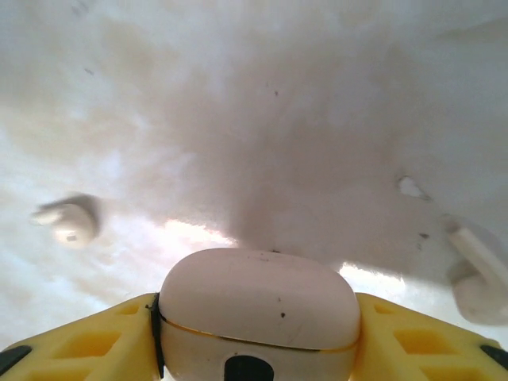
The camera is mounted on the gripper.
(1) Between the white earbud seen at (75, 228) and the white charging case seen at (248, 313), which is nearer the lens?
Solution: the white charging case
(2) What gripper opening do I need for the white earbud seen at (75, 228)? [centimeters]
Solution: around 1.6 cm
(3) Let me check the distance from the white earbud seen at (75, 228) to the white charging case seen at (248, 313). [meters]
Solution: around 0.094 m
